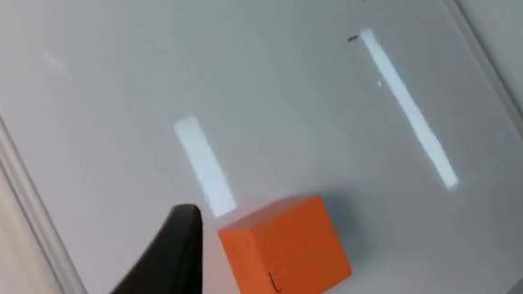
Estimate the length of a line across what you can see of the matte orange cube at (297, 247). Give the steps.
Physical size ≈ 6.6 cm
Edge pixels: (234, 273), (335, 232)
Size in pixels = √((335 − 234)² + (273 − 232)²) = 109 px
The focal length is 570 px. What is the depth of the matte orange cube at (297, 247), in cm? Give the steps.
Distance from the camera = focal length × physical size ÷ size in pixels = 570 × 6.6 ÷ 109 = 34.5 cm
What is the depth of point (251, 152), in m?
0.381
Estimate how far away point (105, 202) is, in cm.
33.6
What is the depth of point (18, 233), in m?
0.316
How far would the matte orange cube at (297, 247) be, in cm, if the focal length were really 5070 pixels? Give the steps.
Distance from the camera = focal length × physical size ÷ size in pixels = 5070 × 6.6 ÷ 109 = 307.0 cm
